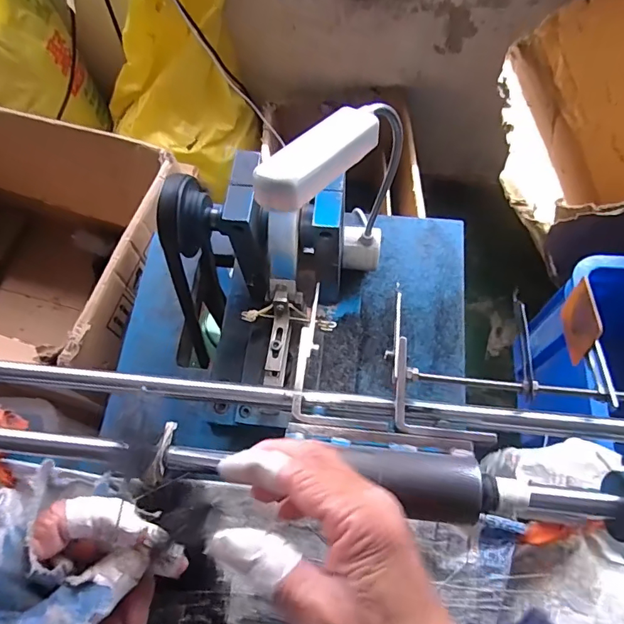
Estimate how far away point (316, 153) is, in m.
0.236
